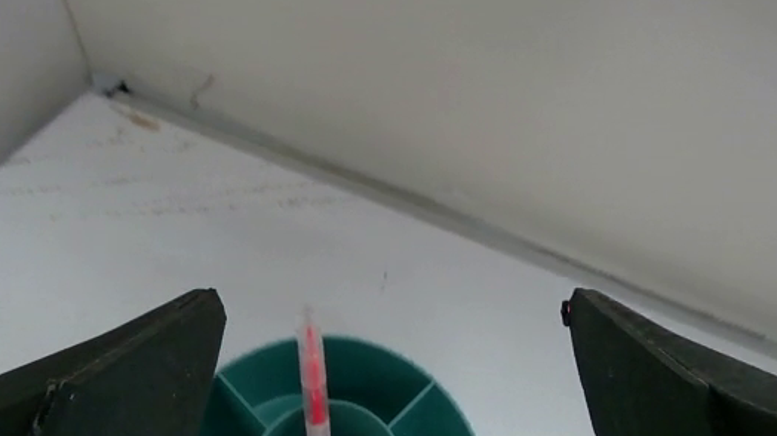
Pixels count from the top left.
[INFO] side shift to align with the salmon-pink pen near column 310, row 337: 3.6 cm to the left
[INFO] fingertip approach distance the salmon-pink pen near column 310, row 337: 3.0 cm
